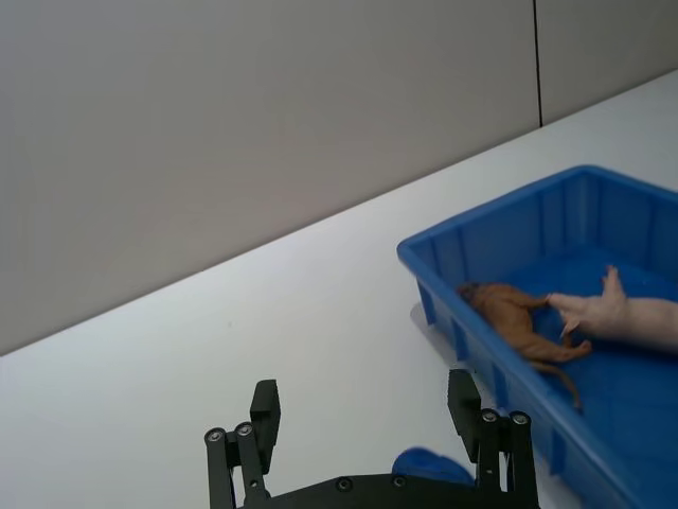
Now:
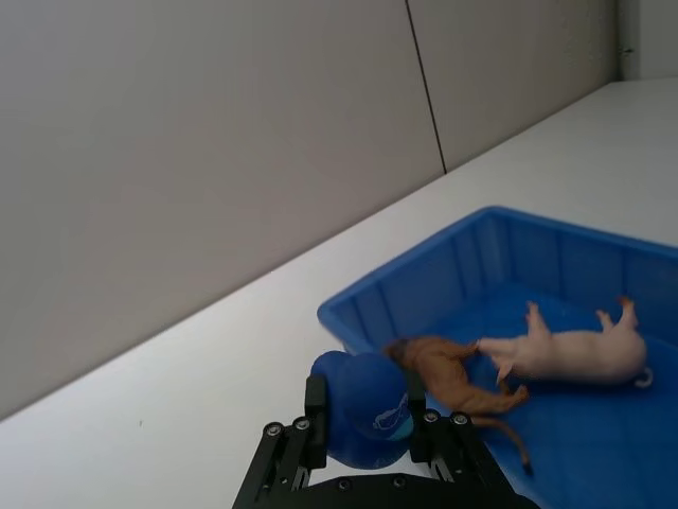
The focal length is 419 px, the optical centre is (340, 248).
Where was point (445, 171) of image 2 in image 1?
[541, 124]
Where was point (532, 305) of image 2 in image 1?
[611, 269]
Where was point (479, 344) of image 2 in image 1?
[549, 297]
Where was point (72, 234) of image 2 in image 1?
[183, 154]
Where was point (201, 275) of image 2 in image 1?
[289, 203]
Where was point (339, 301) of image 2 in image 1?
[418, 241]
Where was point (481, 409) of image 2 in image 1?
[541, 356]
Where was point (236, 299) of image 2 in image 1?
[318, 229]
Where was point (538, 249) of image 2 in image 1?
[630, 214]
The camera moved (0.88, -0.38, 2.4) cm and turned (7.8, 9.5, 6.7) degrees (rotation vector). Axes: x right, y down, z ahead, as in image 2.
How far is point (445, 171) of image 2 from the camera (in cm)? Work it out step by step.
In image 1: (541, 124)
Lens distortion: small
With the camera's turn undone = (541, 124) rotated by (-7.8, -9.5, -6.7) degrees = (445, 173)
Disparity in y = 173 - 171 = 2 px, too small to triangulate
Depth by eye ~ 64.3 cm
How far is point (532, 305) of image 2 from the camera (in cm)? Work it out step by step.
In image 1: (611, 269)
Lens distortion: small
With the camera's turn undone = (611, 269) rotated by (-7.8, -9.5, -6.7) degrees = (527, 297)
Disparity in y = 297 - 305 = -8 px, too small to triangulate
Depth by eye ~ 26.6 cm
